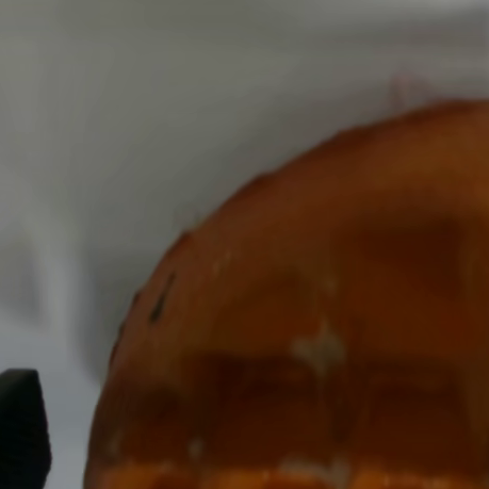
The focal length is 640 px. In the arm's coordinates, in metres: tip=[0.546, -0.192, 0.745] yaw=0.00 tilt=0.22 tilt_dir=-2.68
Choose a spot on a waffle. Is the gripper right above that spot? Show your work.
Waffle: pixel (359, 358)
Spot straight below the gripper: (326, 420)
Offset right in the picture ≈ 0.006 m
Offset up in the picture ≈ 0.026 m
Picture right, in the arm's axes = (cos(yaw), sin(yaw)) = (cos(0.00), sin(0.00)) = (1.000, 0.000)
Picture up, in the arm's axes = (-sin(yaw), cos(yaw)) = (0.000, 1.000)
Move = offset right * picture right + offset up * picture up = 0.006 * (1.000, 0.000) + 0.026 * (0.000, 1.000) = (0.006, 0.026) m
New position = tip + move = (0.546, -0.192) + (0.006, 0.026) = (0.552, -0.166) m
Length of the move = sqrt(0.006^2 + 0.026^2) = 0.027 m
Lined up (within 0.02 m)? 0.027 >= 0.02, so no
